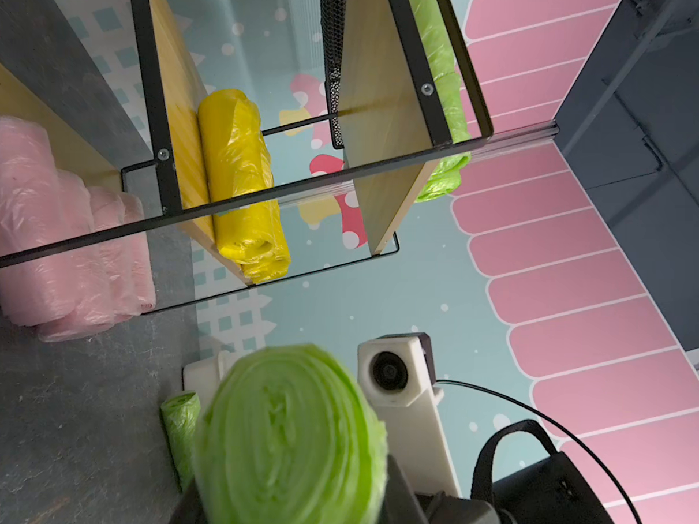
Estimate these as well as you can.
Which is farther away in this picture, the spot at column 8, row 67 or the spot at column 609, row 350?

The spot at column 609, row 350

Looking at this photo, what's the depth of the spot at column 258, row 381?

3.2 inches

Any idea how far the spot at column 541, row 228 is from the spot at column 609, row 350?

10.8 inches

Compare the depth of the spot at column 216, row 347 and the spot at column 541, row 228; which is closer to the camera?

The spot at column 216, row 347

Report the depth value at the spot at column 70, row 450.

12.3 inches

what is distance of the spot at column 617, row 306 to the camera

35.4 inches

